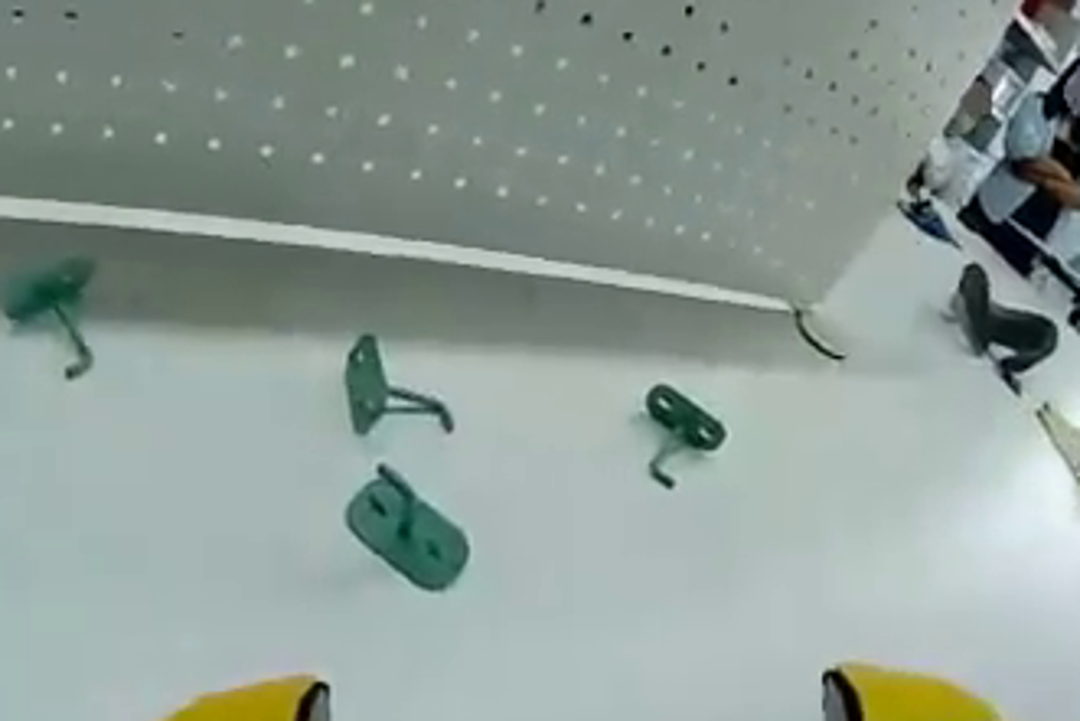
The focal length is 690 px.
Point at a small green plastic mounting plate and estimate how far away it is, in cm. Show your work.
Location: (406, 533)
Edges: (359, 491), (457, 577)
Size in pixels = √((457 − 359)² + (577 − 491)²) = 130 px
True size ≈ 4.5 cm
Distance from the camera = focal length × true size ÷ size in pixels = 690 × 4.5 ÷ 130 = 23.9 cm
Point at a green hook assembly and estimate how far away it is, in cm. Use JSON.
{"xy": [370, 396], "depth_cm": 25.5}
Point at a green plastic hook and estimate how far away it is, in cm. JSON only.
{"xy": [50, 295], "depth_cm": 21.7}
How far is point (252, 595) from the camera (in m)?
0.188
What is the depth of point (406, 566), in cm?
22.1
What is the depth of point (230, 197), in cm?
29.7
